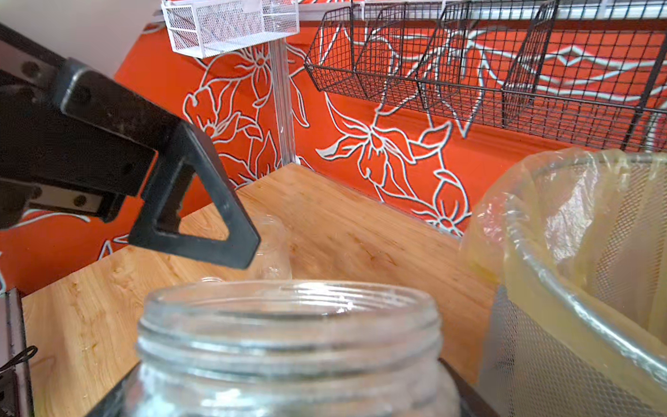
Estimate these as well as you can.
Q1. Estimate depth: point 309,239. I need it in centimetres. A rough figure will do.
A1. 69 centimetres

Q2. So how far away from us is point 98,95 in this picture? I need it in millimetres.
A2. 110 millimetres

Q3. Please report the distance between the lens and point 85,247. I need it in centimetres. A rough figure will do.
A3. 65 centimetres

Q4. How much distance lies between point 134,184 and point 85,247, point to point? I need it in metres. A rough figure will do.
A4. 0.69 metres

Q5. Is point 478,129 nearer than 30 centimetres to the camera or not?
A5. no

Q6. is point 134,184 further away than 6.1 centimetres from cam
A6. yes

